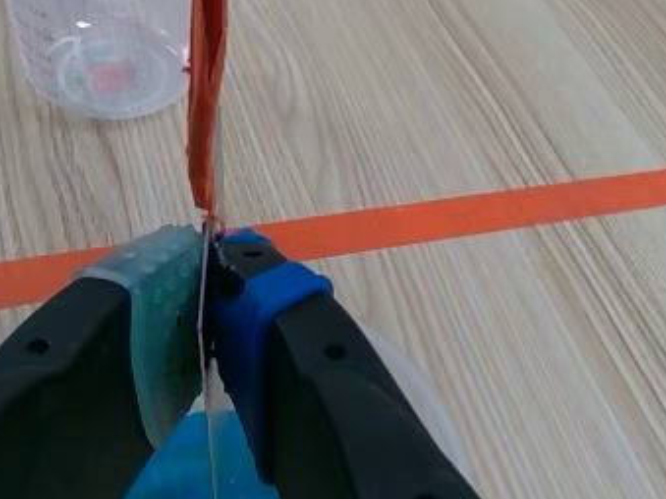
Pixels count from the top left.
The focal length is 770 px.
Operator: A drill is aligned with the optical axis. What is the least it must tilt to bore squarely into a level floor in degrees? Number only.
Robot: 37
